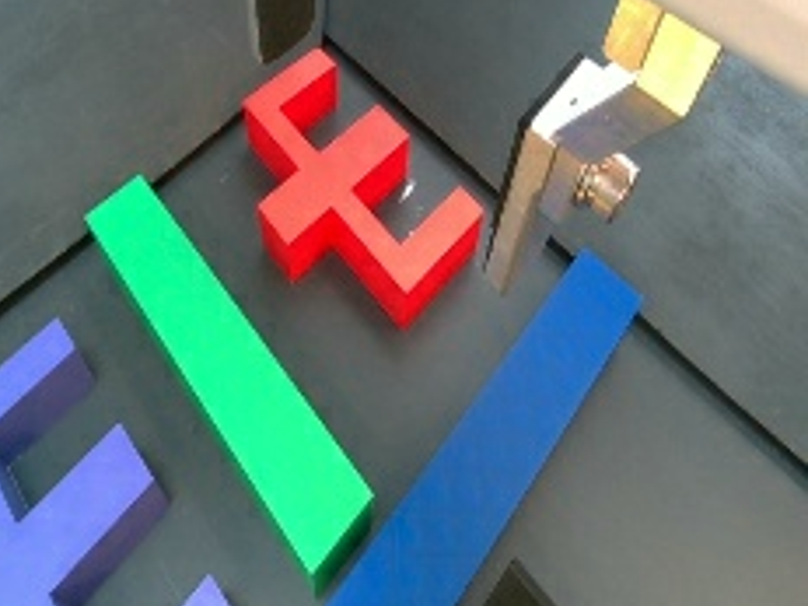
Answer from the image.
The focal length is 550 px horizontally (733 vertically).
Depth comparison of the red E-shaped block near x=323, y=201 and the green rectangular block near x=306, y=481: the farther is the red E-shaped block.
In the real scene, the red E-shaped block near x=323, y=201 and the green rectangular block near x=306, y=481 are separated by 129 millimeters, point to point.
